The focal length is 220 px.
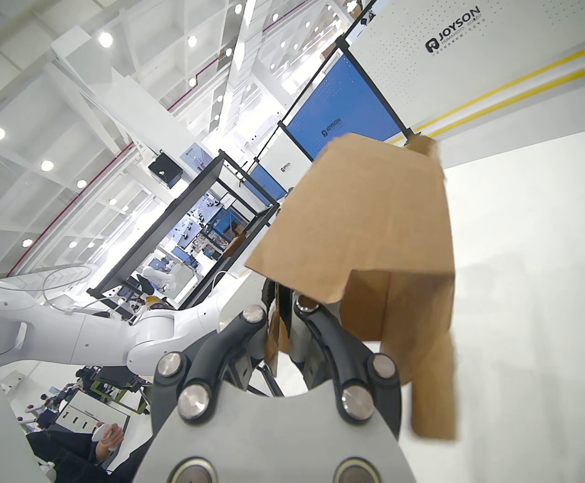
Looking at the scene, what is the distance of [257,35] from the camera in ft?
14.365

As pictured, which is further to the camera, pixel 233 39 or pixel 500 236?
pixel 233 39

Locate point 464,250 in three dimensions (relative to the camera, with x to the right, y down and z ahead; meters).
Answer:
(0.266, 0.015, 0.329)

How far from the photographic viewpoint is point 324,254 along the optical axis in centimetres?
9.3

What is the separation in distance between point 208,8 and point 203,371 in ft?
18.745

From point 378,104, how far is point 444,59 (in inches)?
20.18

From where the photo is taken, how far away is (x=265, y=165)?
331.4cm

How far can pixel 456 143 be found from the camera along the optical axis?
4.355 ft

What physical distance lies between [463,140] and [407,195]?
1.660 meters

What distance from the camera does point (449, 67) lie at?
127.9 cm

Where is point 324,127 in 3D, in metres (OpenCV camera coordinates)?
(0.349, -1.115, 2.159)

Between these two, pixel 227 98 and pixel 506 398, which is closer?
pixel 506 398

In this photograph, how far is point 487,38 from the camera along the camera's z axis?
1.062m

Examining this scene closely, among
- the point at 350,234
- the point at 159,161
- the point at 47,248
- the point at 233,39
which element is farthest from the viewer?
the point at 233,39

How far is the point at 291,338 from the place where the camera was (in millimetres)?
92

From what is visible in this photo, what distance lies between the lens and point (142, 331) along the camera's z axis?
1.348ft

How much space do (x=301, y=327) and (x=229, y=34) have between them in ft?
20.742

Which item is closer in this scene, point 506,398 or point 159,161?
point 506,398

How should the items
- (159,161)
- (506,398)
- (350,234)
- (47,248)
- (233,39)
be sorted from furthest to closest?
(233,39)
(47,248)
(159,161)
(506,398)
(350,234)

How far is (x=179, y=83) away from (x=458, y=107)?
5216 millimetres

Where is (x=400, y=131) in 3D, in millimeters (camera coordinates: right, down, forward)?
(909, -891, 1766)

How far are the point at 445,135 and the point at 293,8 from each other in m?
5.393

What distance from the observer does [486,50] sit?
1110 millimetres
